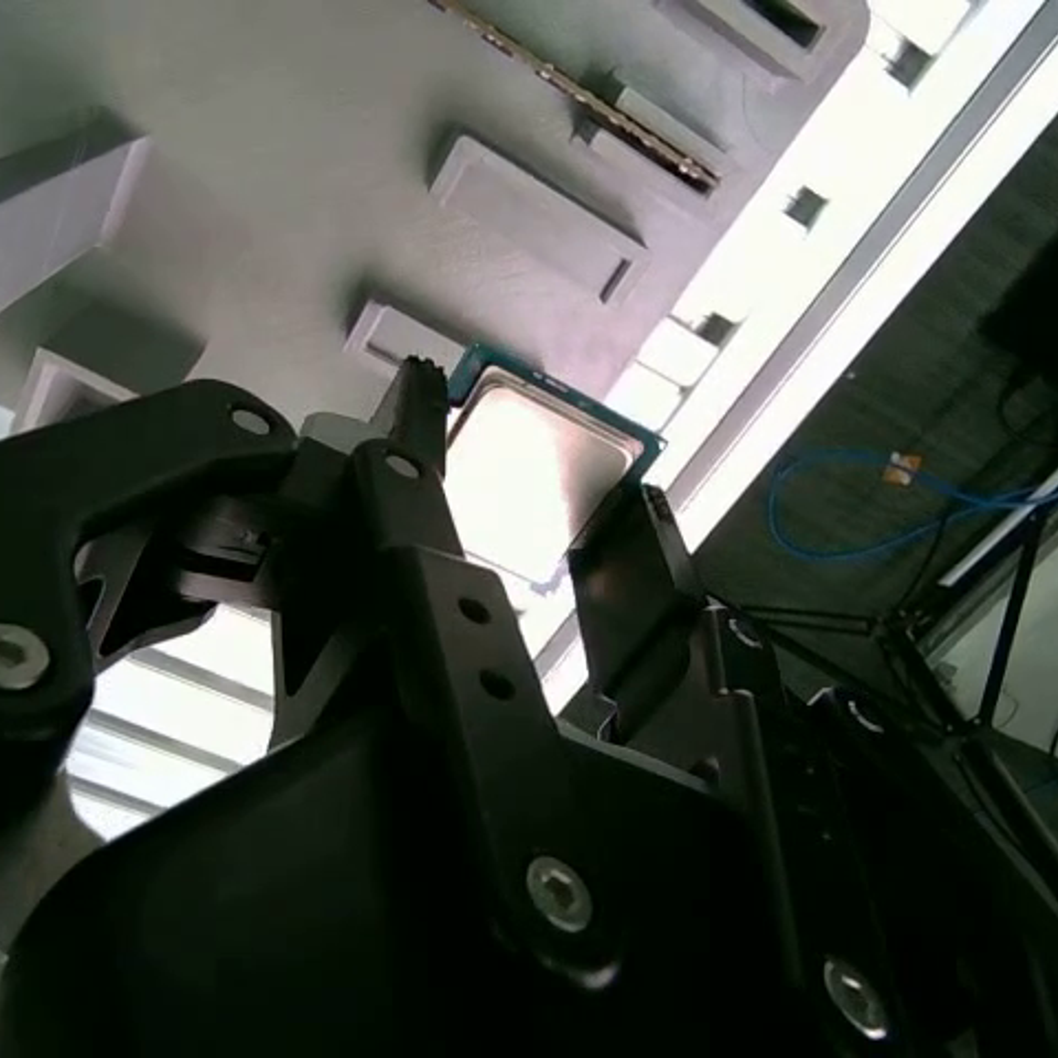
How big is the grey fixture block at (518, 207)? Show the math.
True size: about 5.9 cm
Opposite edges: (444, 161), (637, 281)
Size in pixels = sqrt((637 - 444)^2 + (281 - 161)^2) = 227 px
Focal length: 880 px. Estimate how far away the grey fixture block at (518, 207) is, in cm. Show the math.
Distance from the camera = focal length * true size / size in pixels = 880 * 5.9 / 227 = 22.9 cm
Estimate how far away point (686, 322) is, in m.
0.25
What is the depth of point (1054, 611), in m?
1.21
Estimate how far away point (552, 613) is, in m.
0.31
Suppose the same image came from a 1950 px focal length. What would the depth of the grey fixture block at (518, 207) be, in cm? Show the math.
Distance from the camera = focal length * true size / size in pixels = 1950 * 5.9 / 227 = 50.7 cm
